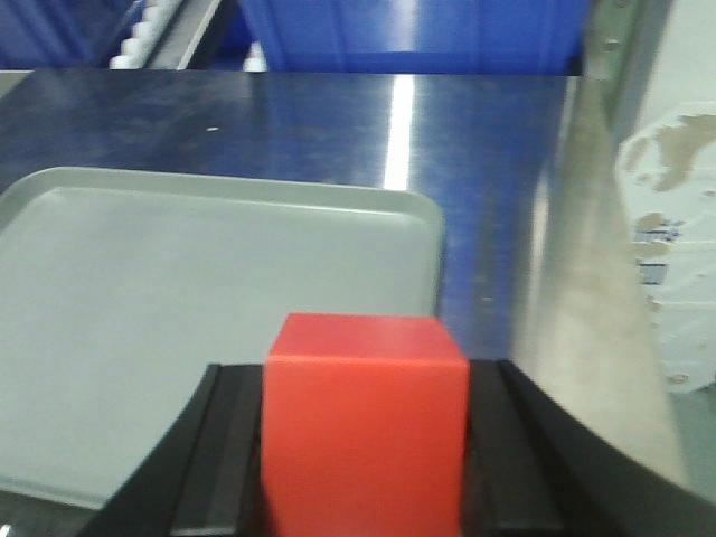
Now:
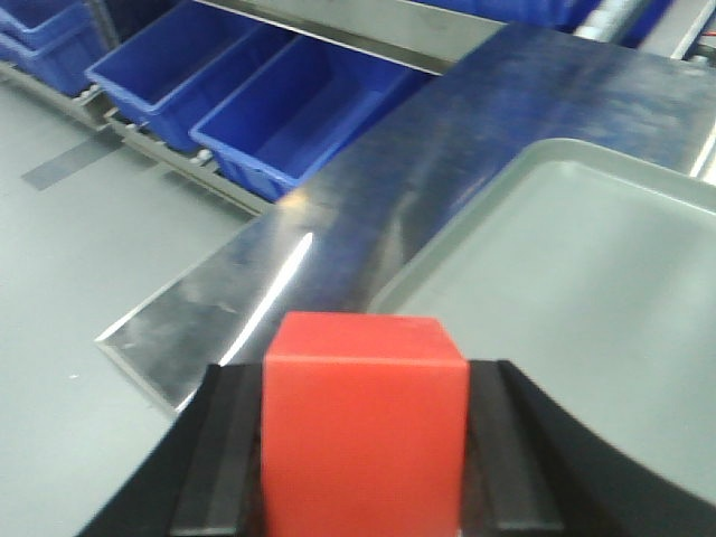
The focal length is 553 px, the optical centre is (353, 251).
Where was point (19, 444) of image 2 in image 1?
out of view
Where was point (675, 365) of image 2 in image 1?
hidden
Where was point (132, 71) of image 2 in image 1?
out of view
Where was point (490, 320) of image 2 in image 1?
[188, 356]
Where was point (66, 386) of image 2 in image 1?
out of view
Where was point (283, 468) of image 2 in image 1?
moved
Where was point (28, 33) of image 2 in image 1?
out of view
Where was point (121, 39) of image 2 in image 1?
out of view
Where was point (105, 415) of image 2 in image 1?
out of view
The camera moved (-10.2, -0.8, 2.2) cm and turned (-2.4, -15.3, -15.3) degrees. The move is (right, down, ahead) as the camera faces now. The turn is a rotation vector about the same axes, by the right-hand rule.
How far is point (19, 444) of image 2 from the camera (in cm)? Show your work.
In image 1: out of view, so can't triangulate
Depth ≈ 107.9 cm
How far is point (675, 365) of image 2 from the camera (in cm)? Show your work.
In image 1: hidden, so can't triangulate
Depth ≈ 30.1 cm
